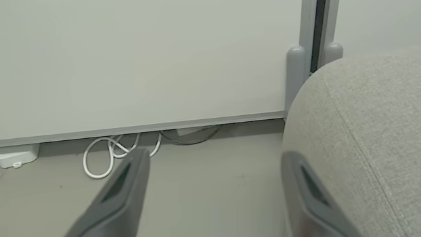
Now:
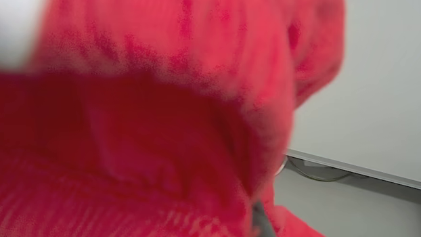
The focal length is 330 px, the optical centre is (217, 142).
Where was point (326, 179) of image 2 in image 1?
[199, 140]
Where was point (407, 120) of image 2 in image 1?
[237, 61]
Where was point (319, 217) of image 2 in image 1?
[200, 173]
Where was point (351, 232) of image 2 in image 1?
[230, 175]
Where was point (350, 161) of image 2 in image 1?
[210, 115]
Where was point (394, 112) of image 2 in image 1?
[224, 58]
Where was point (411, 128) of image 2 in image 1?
[243, 67]
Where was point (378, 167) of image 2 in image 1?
[234, 112]
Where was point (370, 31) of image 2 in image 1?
out of view
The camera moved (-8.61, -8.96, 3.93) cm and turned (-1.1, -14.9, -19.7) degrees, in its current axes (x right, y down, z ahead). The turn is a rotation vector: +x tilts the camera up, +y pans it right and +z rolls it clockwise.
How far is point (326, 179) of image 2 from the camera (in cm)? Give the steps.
Same point in image 1: (199, 140)
Lens distortion: small
Corrected for the turn = (199, 140) rotated by (1.1, 14.9, 19.7) degrees = (287, 142)
Disparity in x = 287 - 326 = -39 px
Pixels from centre = 287 - 217 = 70 px
Depth = (focal length · move right - pixels from centre · move ahead) / disparity = (330 · (-8.61) - 70 · 3.93) / (-39) = (-2841.3 - 275.1) / (-39) = -3116.4 / (-39) = 79.9 cm
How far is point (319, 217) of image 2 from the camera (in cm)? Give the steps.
Same point in image 1: (200, 173)
Lens distortion: small
Corrected for the turn = (200, 173) rotated by (1.1, 14.9, 19.7) degrees = (276, 174)
Disparity in x = 276 - 319 = -43 px
Pixels from centre = 276 - 217 = 59 px
Depth = (focal length · move right - pixels from centre · move ahead) / disparity = (330 · (-8.61) - 59 · 3.93) / (-43) = (-2841.3 - 231.87) / (-43) = -3073.17 / (-43) = 71.5 cm
